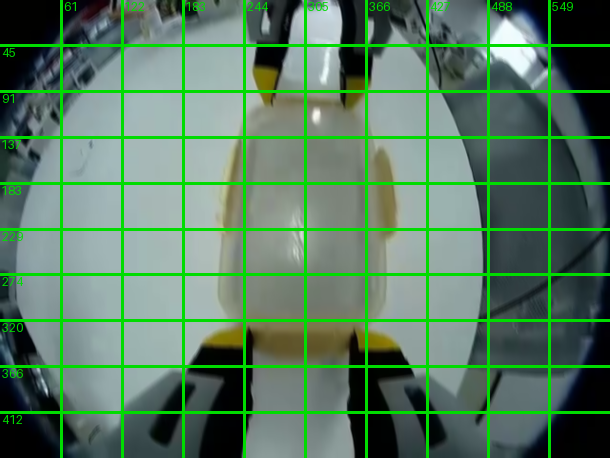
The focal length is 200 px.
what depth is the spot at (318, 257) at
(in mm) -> 128
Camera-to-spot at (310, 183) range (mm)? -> 142
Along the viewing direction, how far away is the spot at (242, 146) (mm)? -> 154
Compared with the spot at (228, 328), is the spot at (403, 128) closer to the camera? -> No
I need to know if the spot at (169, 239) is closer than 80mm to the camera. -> No
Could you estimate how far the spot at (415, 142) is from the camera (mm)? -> 184
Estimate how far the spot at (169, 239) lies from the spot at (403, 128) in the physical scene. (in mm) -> 269
